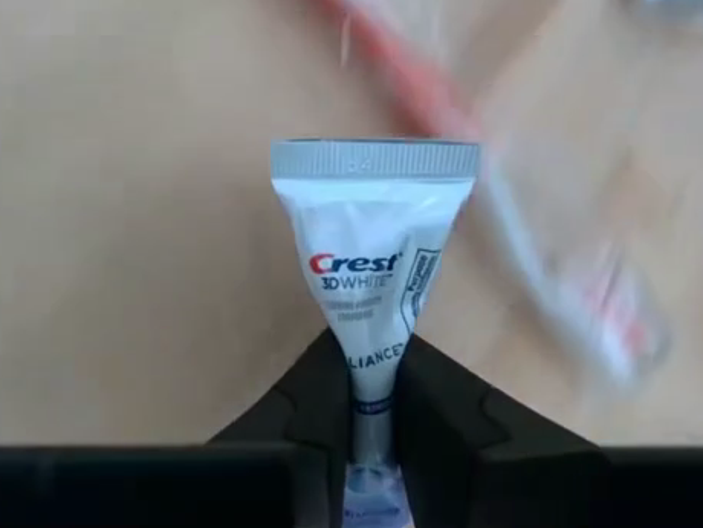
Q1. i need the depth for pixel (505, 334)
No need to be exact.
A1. 0.14 m

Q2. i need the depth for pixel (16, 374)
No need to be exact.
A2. 0.10 m

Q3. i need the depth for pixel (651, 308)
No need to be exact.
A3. 0.16 m

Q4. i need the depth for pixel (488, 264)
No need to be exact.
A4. 0.14 m

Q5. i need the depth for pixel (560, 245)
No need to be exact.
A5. 0.15 m

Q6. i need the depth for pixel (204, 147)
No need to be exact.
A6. 0.11 m

